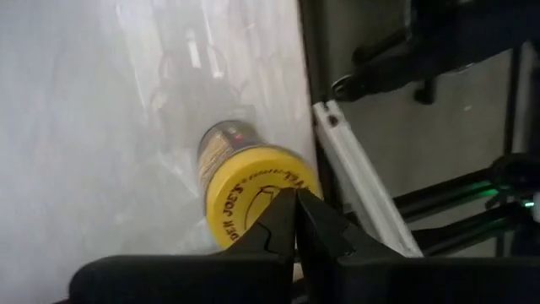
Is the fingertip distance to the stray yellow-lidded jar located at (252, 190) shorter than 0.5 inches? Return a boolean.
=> False
